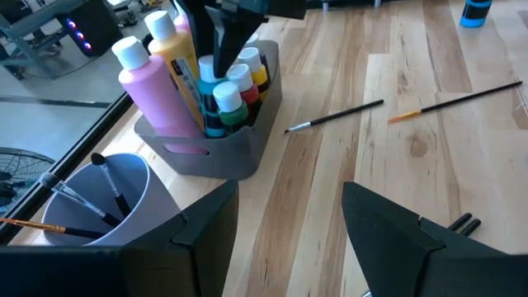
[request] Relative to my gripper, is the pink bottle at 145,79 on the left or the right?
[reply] Left.
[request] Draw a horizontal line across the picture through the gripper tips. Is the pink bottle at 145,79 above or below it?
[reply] The pink bottle at 145,79 appears above the gripper tips in the picture.
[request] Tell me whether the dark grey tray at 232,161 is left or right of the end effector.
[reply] Left, judging by the image.
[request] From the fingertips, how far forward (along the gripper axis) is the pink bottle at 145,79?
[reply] I'd say 17.3 cm.
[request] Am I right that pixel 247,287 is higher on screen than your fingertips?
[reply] No.
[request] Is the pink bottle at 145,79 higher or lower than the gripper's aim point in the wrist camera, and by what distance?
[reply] Shift 3.2 cm up to line up.
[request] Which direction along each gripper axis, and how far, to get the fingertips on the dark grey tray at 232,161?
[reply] You'd move 4.8 cm left, 5.7 cm down and 17.8 cm forward.
